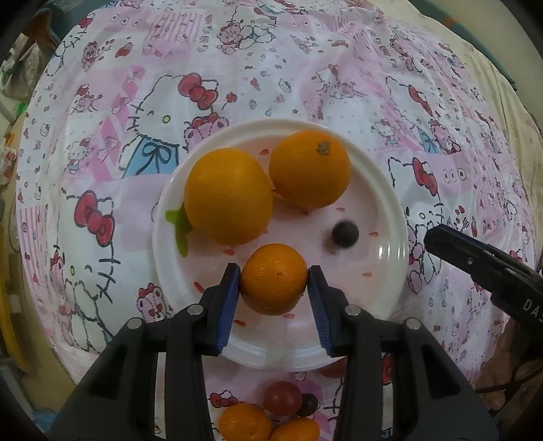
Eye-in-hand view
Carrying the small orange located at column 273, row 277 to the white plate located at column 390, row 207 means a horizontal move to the right in the frame.
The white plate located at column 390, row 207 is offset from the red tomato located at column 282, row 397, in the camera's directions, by 96 millimeters to the right, 143 millimeters up and 52 millimeters forward.
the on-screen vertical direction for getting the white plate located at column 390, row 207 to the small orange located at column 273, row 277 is down
